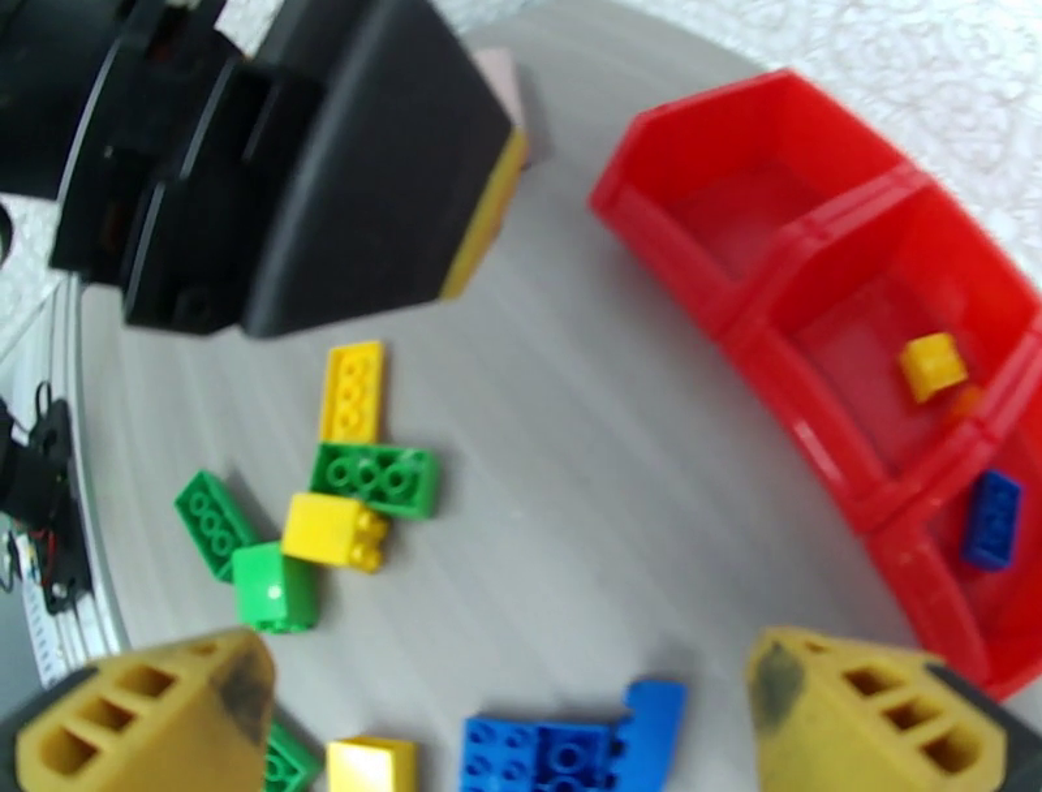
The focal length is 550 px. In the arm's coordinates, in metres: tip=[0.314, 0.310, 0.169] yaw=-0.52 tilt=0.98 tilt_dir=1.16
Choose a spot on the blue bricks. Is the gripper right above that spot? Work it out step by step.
Blue bricks: pixel (572, 749)
Spot straight below the gripper: (580, 667)
Gap right in the picture ≈ -0.003 m
Gap up in the picture ≈ -0.040 m
Picture right, in the arm's axes = (cos(yaw), sin(yaw)) = (cos(-0.52), sin(-0.52)) = (0.868, -0.497)
Picture up, in the arm's axes = (-sin(yaw), cos(yaw)) = (0.497, 0.868)
Move = gap right × picture right + gap up × picture up = -0.003 × (0.868, -0.497) + (-0.040) × (0.497, 0.868) = (-0.022, -0.033) m
Target = tip + move = (0.314, 0.310) + (-0.022, -0.033) = (0.292, 0.277) m
Distance to move = √((-0.022)² + (-0.033)²) = 0.040 m
Lined up (within 0.02 m)? 0.040 ≥ 0.02, so no
